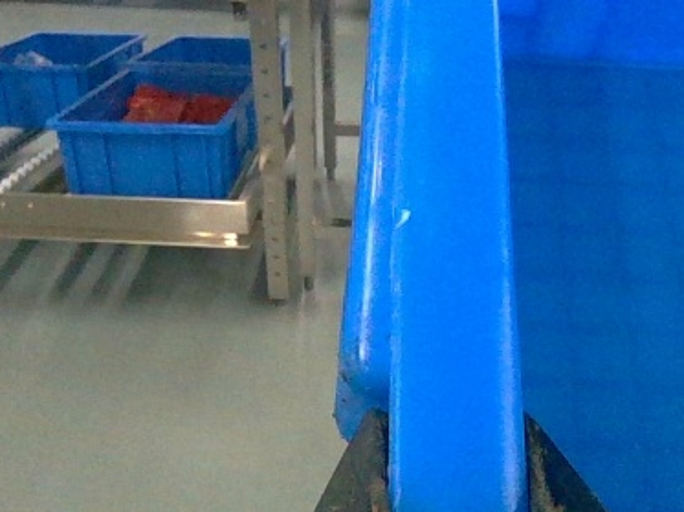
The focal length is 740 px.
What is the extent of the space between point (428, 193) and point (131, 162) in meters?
1.461

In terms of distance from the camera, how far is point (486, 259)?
0.093 m

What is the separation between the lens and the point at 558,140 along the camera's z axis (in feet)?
0.973

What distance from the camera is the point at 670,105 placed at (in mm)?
303

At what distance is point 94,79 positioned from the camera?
195.3 centimetres

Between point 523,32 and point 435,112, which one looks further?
point 523,32

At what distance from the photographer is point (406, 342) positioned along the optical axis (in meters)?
0.088

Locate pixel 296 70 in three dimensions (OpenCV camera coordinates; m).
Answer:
(-0.091, -0.374, 1.504)

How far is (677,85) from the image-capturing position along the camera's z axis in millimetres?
306

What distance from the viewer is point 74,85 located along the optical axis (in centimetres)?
192.9

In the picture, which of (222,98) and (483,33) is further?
(222,98)

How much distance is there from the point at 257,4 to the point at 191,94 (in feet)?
1.778

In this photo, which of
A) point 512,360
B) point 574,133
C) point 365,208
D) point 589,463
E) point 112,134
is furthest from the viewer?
point 112,134

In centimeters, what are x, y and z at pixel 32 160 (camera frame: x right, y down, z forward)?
(-71.8, -22.2, 176.0)

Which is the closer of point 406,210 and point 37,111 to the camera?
point 406,210

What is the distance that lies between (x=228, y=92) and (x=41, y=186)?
49.9 centimetres

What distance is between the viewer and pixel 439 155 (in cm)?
10.2

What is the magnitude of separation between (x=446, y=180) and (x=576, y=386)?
0.171 m

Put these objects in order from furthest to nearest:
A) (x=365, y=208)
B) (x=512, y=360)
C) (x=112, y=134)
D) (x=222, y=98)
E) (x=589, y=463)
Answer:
(x=222, y=98) > (x=112, y=134) > (x=589, y=463) > (x=365, y=208) > (x=512, y=360)

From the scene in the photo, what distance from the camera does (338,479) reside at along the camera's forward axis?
78 millimetres

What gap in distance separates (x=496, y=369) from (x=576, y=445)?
168 millimetres

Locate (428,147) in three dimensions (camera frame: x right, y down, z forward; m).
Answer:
(0.012, -0.015, 0.103)
